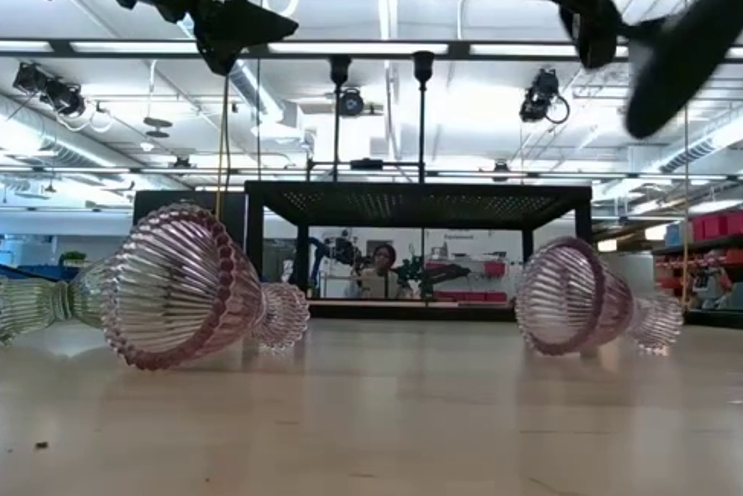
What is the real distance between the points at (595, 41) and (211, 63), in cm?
32.2
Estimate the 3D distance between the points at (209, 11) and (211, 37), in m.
0.026
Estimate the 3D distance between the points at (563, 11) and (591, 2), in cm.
4.0
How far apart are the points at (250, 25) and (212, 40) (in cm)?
3.4
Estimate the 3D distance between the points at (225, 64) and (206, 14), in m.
0.044
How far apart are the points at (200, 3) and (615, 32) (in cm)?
31.9
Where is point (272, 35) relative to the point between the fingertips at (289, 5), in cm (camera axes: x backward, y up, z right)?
-2.6, -1.2, -1.9
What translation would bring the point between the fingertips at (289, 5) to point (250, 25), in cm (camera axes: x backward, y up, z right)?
-3.1, -0.2, -3.8
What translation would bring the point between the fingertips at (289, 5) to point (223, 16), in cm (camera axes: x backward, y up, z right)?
-3.9, 0.9, -6.3
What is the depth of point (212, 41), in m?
0.408
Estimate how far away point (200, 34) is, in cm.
41.9
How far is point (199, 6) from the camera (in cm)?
41.1
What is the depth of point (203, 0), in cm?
40.2
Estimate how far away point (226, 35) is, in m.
0.404
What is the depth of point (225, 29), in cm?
40.7
